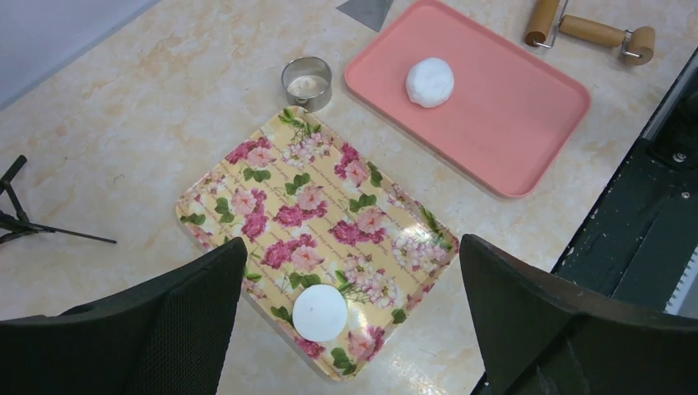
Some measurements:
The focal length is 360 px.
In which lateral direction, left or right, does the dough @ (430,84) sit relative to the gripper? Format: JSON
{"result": "right"}

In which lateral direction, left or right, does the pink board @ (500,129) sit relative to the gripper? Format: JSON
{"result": "right"}

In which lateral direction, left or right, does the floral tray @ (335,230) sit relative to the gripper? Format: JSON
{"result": "left"}

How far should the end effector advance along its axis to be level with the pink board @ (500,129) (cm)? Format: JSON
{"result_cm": 30.7}

